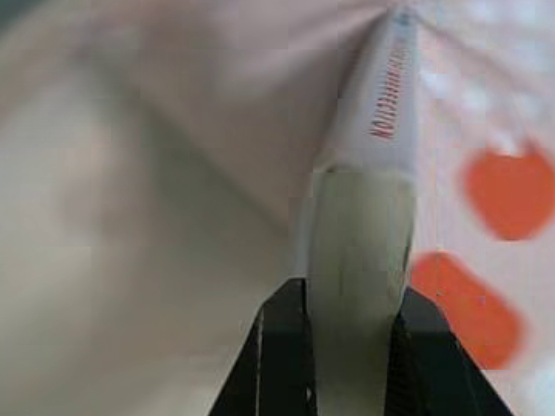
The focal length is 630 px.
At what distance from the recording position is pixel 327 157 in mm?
91

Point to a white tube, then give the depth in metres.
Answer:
(361,214), 0.086 metres

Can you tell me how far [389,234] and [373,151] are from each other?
1.3 centimetres

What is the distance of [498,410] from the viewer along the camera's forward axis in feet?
0.24

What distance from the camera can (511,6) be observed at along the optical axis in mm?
226

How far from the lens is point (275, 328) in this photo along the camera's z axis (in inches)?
3.35

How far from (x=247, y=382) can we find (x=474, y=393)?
2.8 centimetres

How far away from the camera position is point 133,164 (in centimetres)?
24.5

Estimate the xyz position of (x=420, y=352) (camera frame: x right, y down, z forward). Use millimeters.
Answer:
(19, 19, 80)

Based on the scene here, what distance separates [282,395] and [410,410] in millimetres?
17

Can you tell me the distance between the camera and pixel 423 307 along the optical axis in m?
0.09

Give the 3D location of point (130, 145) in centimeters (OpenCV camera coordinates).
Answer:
(-5.8, -2.4, 24.4)

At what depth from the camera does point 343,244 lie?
3.43 inches

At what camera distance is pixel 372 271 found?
0.288ft
